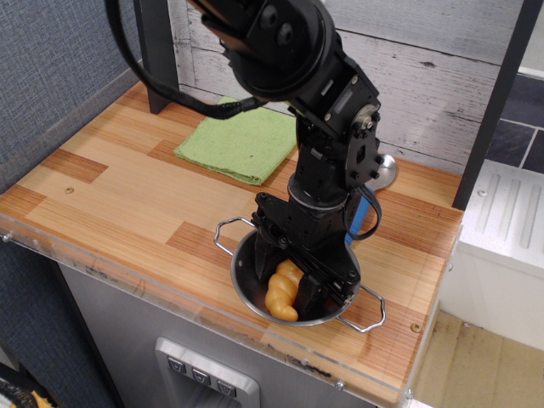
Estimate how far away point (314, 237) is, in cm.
34.6
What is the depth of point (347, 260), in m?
0.356
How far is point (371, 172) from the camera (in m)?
0.328
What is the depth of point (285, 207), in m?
0.387
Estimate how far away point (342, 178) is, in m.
0.312
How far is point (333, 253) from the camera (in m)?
0.359
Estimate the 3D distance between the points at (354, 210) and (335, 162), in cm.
7.0
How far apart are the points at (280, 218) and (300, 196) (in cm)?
5.3
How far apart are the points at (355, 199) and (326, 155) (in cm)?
5.9
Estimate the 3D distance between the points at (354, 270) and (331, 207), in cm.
5.2
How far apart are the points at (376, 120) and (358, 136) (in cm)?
1.5
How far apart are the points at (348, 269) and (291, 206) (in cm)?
5.7
